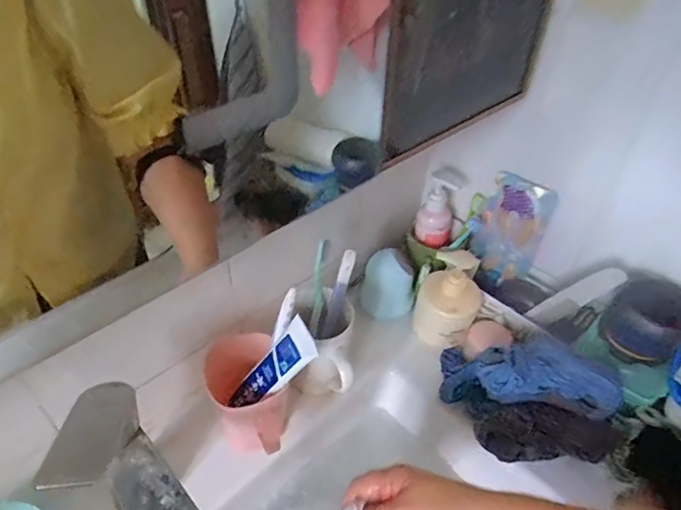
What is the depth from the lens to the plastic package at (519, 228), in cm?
64.0
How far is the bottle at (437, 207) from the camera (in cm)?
67.5
